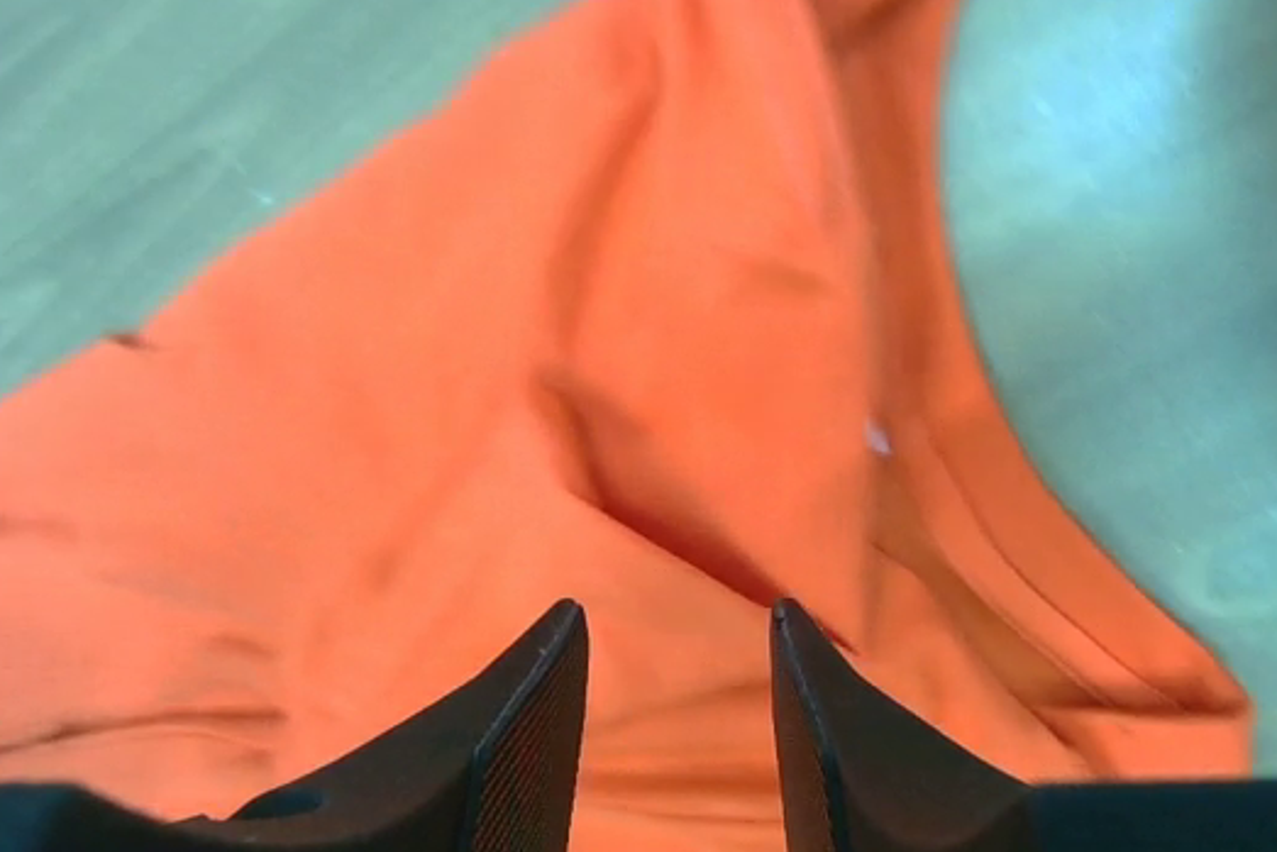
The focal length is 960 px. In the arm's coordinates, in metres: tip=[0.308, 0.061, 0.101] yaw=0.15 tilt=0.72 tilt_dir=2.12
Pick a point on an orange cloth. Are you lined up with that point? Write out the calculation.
Orange cloth: at (589, 342)
Going straight down, the gripper lands at: (801, 505)
Offset right in the image: about -0.055 m
Offset up in the image: about 0.037 m
Image right, in the arm's axes = (cos(yaw), sin(yaw)) = (cos(0.15), sin(0.15)) = (0.989, 0.149)
Image up, in the arm's axes = (-sin(yaw), cos(yaw)) = (-0.149, 0.989)
Move = offset right * image right + offset up * image up = -0.055 * (0.989, 0.149) + 0.037 * (-0.149, 0.989) = (-0.060, 0.028) m
Target = tip + move = (0.308, 0.061) + (-0.060, 0.028) = (0.248, 0.089) m
Distance to move = sqrt((-0.060)^2 + 0.028^2) = 0.066 m
Lined up (within 0.02 m)? 0.066 >= 0.02, so no
